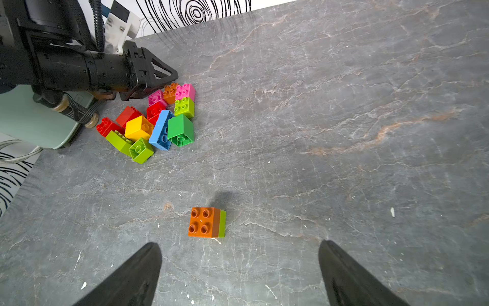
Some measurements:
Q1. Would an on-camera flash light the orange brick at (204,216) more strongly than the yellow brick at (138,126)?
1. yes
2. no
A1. 1

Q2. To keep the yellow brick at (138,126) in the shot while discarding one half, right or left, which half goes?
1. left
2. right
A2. 2

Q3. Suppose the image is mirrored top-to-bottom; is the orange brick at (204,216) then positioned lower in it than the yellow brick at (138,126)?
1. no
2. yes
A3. 1

